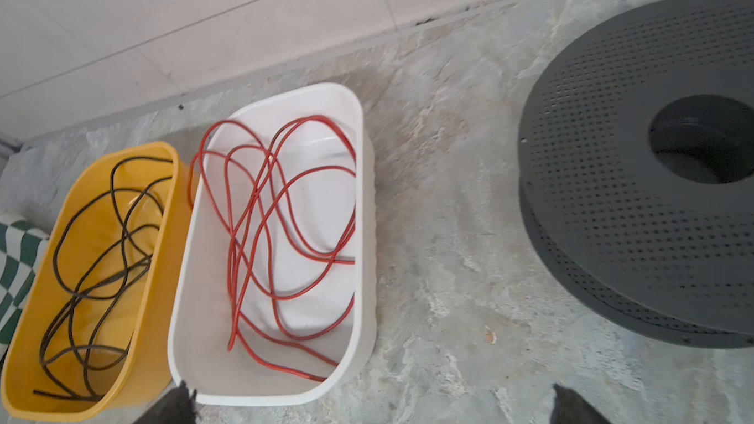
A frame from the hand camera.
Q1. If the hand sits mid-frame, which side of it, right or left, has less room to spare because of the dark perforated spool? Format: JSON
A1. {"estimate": "right"}

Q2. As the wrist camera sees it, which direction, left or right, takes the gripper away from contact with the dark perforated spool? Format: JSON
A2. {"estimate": "left"}

